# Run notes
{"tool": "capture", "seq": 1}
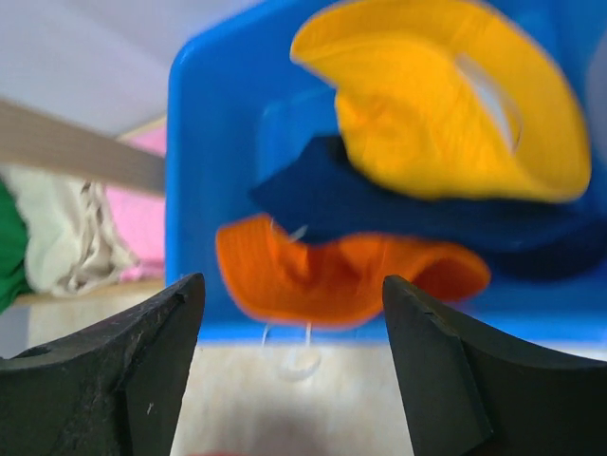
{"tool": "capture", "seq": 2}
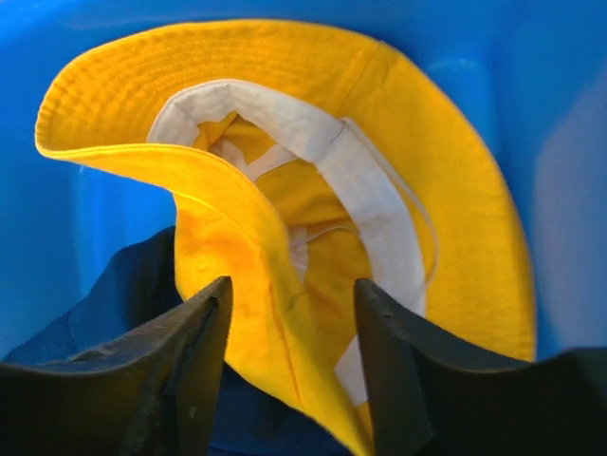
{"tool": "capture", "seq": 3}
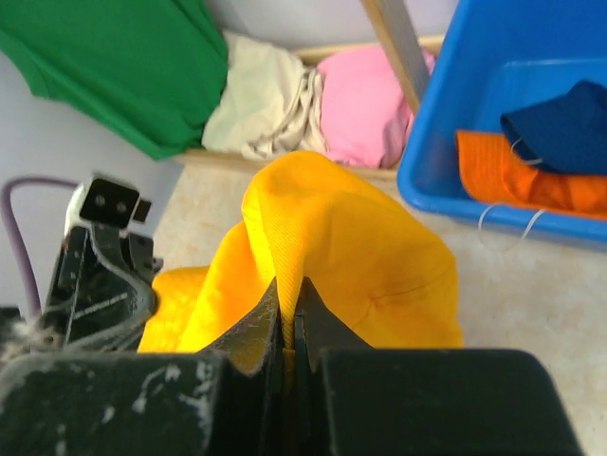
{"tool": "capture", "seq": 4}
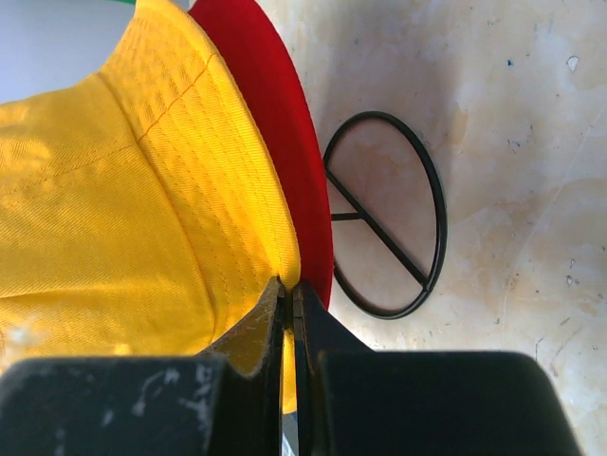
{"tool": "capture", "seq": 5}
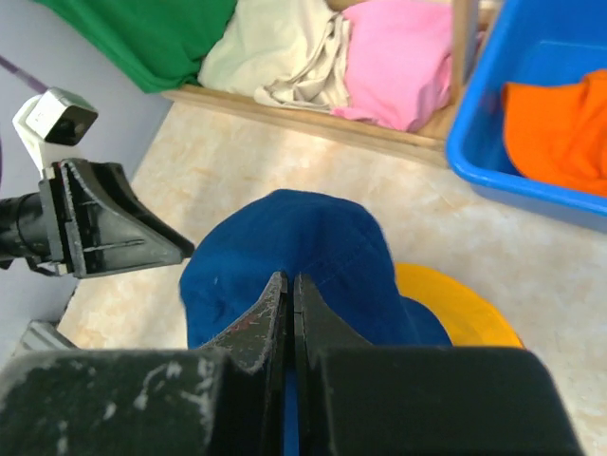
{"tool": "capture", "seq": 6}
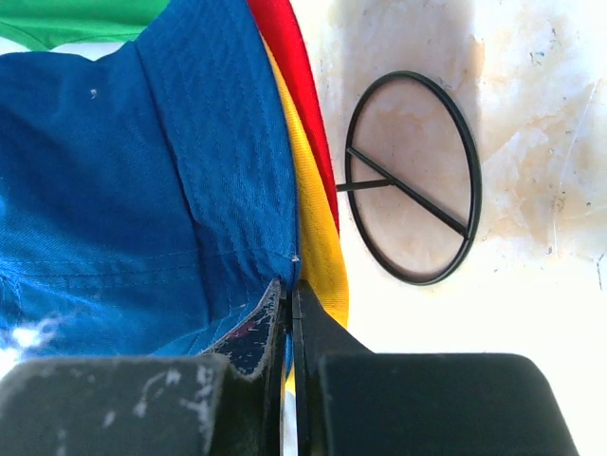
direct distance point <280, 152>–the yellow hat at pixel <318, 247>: 3.7 centimetres
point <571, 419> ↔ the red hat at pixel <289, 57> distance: 20.4 centimetres
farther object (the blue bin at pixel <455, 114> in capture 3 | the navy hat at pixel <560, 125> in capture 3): The blue bin
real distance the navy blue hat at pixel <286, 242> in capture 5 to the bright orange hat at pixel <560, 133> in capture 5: 44.7 centimetres
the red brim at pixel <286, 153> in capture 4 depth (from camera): 13.7 centimetres
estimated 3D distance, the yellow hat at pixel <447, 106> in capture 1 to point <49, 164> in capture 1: 31.8 centimetres
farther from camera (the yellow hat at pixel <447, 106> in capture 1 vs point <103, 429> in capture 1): The yellow hat at pixel <447, 106> in capture 1
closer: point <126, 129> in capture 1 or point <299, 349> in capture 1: Point <299, 349> in capture 1
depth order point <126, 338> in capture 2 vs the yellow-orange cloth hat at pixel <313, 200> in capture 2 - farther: The yellow-orange cloth hat at pixel <313, 200> in capture 2
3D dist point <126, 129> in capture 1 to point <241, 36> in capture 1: 27.9 centimetres
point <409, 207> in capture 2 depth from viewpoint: 21.4 centimetres
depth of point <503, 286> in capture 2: 19.7 centimetres
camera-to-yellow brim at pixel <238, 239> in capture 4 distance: 15.8 centimetres
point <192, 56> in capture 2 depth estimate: 18.5 centimetres
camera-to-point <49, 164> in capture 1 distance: 30.4 centimetres
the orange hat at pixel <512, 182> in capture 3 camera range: 40.9 centimetres
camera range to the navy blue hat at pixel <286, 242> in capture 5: 16.4 centimetres
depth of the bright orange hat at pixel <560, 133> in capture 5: 44.9 centimetres
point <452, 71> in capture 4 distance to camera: 18.7 centimetres
